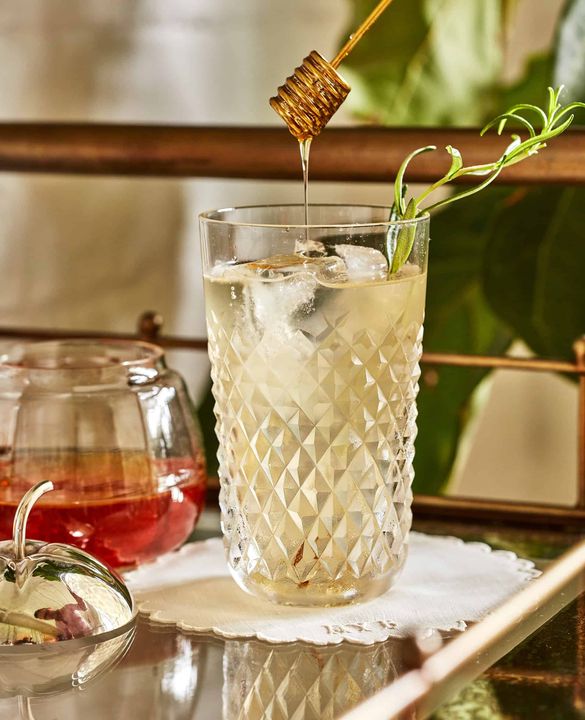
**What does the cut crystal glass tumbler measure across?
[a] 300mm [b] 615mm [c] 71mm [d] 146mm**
c

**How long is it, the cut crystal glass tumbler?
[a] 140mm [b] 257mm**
a

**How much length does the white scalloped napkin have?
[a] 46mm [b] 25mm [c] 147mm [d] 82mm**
c

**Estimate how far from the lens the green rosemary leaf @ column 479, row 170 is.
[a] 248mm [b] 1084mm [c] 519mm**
c

